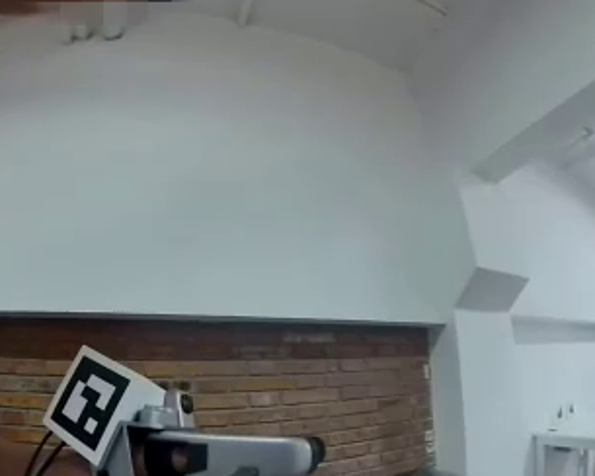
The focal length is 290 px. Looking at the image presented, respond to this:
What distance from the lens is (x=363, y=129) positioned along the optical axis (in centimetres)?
148.8

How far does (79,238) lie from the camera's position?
88.7 centimetres

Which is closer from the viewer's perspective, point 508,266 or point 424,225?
point 508,266

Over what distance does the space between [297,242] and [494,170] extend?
3.353 feet

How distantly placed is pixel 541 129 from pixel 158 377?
1.75 meters

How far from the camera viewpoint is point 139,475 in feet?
0.41

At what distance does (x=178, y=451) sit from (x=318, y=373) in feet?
3.25

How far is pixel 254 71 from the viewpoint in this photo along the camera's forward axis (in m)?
1.45

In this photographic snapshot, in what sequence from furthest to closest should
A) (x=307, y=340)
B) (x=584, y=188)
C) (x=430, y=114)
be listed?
1. (x=584, y=188)
2. (x=430, y=114)
3. (x=307, y=340)

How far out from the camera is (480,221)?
1.17m

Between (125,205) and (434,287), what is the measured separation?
4.078 feet

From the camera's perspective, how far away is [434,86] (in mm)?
1633

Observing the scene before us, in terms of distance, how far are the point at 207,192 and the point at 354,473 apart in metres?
1.20

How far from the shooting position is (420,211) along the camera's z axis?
1366 millimetres

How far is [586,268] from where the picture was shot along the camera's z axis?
180.9cm

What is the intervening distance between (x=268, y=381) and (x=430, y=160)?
129.7 centimetres

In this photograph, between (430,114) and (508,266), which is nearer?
(508,266)

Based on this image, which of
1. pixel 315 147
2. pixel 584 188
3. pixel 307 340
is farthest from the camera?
pixel 584 188

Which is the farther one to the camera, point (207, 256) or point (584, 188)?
point (584, 188)

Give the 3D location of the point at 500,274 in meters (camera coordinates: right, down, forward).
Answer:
(0.859, 0.110, 1.091)

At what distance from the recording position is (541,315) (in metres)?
1.35

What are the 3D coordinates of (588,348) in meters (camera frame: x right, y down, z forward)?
(2.452, 0.749, 1.678)

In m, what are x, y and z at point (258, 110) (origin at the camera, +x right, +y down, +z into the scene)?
(-0.174, -0.566, 1.335)
